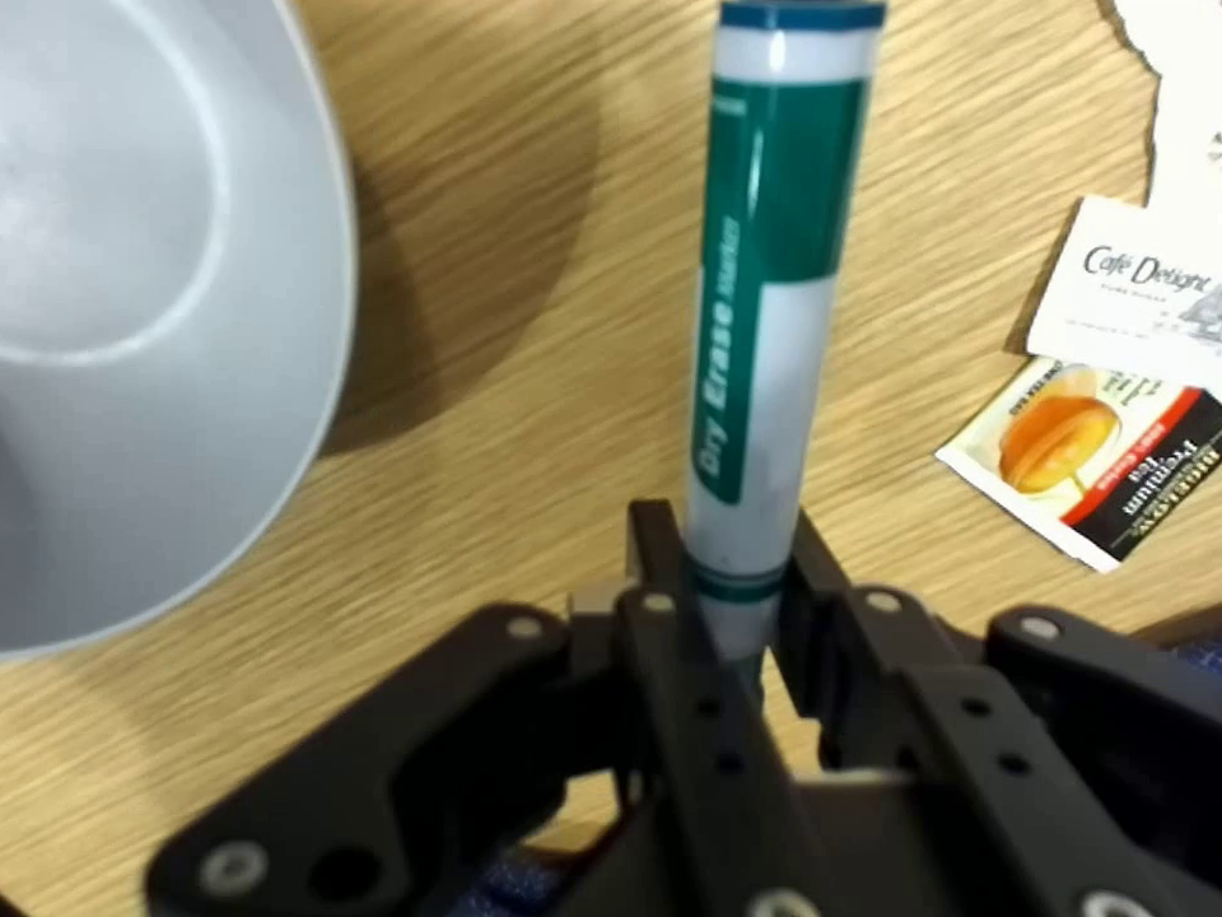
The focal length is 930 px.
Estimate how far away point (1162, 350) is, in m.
0.233
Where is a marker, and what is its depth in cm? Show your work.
Location: (765, 319)
Opposite edges: (698, 319), (826, 341)
Span in pixels = √((826 − 698)² + (341 − 319)²) = 130 px
Actual span ≈ 1.6 cm
Depth = focal length × actual span / span in pixels = 930 × 1.6 / 130 = 11.4 cm
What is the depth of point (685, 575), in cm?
13.9
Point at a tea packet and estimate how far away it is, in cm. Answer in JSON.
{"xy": [1096, 459], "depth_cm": 24.7}
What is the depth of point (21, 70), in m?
0.199
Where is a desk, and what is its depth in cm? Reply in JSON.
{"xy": [484, 534], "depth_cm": 25.7}
